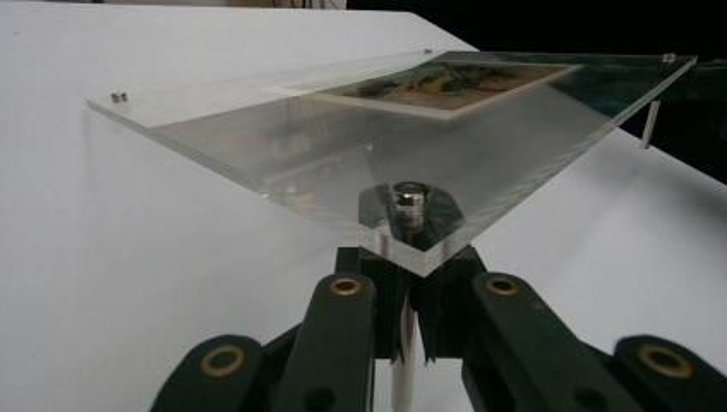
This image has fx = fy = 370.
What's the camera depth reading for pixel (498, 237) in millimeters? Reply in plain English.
The depth of pixel (498, 237) is 219mm.
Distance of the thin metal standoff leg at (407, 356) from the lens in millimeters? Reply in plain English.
In camera coordinates, the thin metal standoff leg at (407, 356) has a depth of 89mm.
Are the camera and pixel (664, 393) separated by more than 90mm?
no
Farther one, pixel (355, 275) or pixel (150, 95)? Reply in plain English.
Ranking pixel (355, 275) and pixel (150, 95) by depth, the farther comes out as pixel (150, 95).
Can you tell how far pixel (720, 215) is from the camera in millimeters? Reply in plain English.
The range from the camera to pixel (720, 215) is 301mm.
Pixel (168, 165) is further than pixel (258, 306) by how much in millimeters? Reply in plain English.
Seen from the camera, pixel (168, 165) lies further off than pixel (258, 306) by about 48mm.
